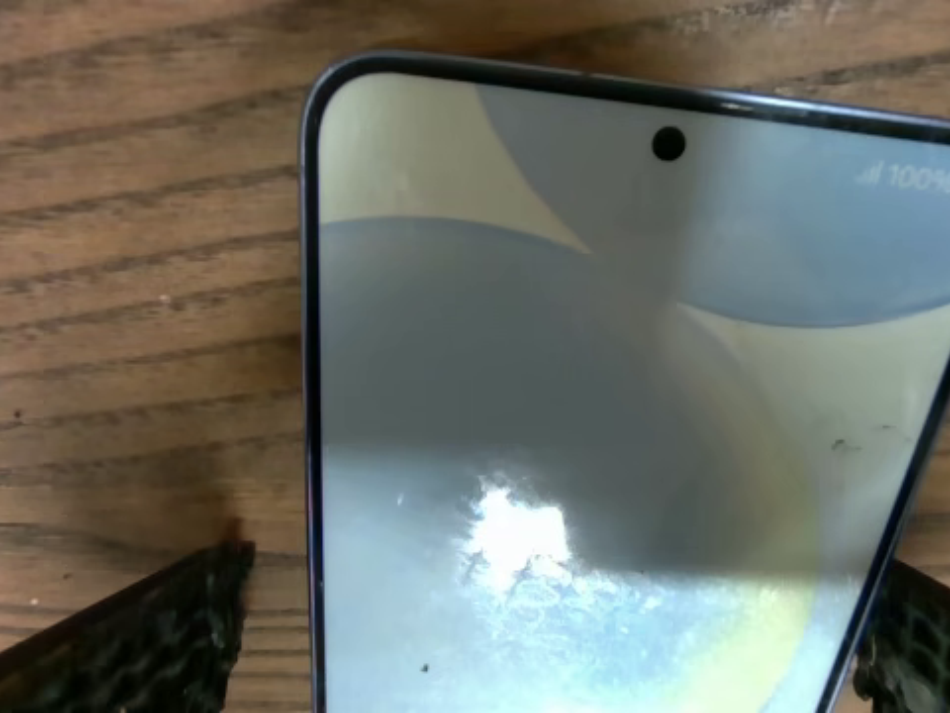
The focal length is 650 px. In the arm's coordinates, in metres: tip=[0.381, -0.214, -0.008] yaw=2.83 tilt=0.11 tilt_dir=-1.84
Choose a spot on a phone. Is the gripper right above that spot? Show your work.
Phone: at (650, 278)
Where the gripper would land: (545, 585)
Gap right in the picture ≈ 0.011 m
Gap up in the picture ≈ 0.047 m
Picture right, in the arm's axes = (cos(yaw), sin(yaw)) = (cos(2.83), sin(2.83)) = (-0.952, 0.307)
Picture up, in the arm's axes = (-sin(yaw), cos(yaw)) = (-0.307, -0.952)
Move = gap right × picture right + gap up × picture up = 0.011 × (-0.952, 0.307) + 0.047 × (-0.307, -0.952) = (-0.025, -0.041) m
Target = tip + move = (0.381, -0.214) + (-0.025, -0.041) = (0.356, -0.255) m
Length of the move = √((-0.025)² + (-0.041)²) = 0.048 m
Lined up (within 0.02 m)? 0.048 ≥ 0.02, so no
